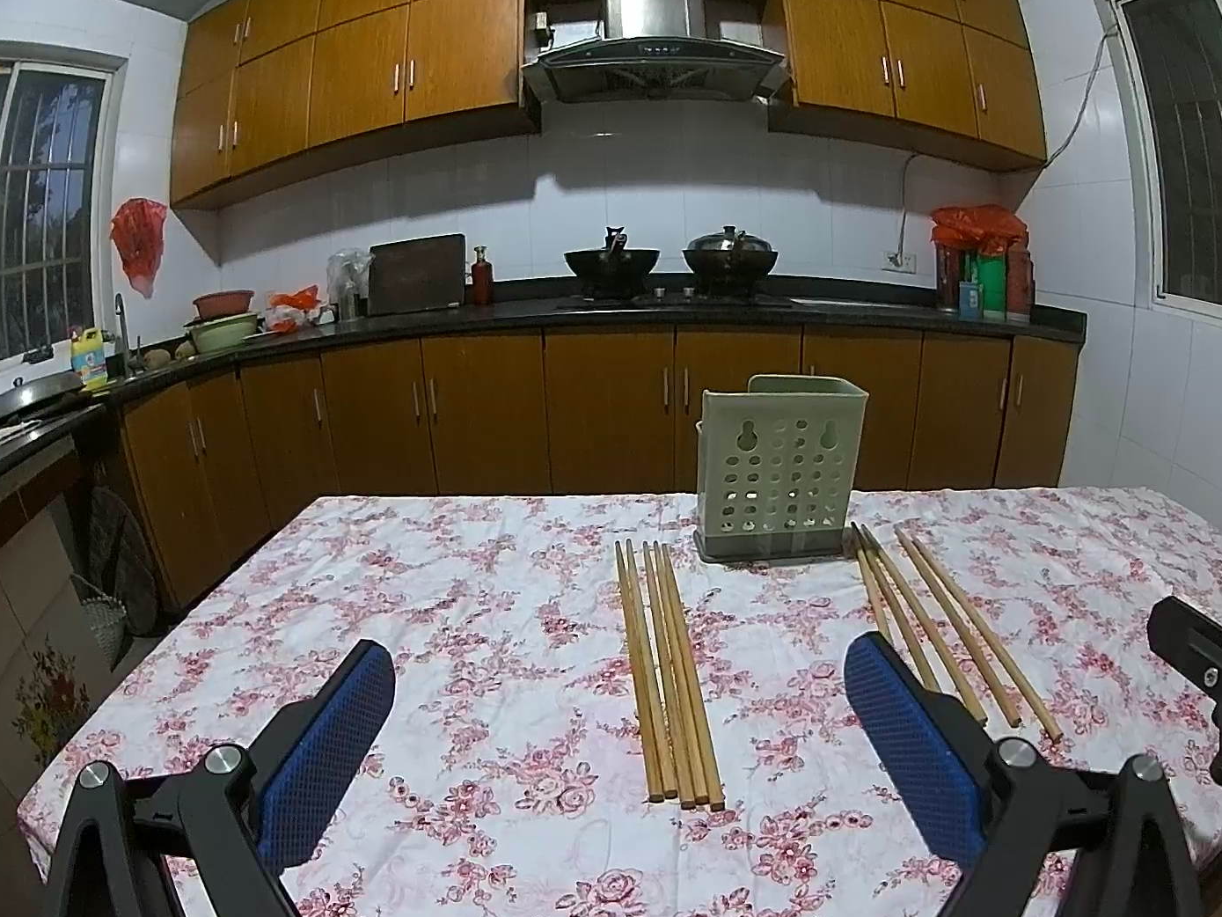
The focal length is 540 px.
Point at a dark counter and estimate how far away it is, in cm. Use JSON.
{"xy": [711, 306], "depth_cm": 153.4}
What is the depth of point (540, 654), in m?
0.346
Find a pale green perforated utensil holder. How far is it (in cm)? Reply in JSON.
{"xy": [781, 478], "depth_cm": 42.9}
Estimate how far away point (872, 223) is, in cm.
189.0
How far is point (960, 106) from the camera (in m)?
1.354
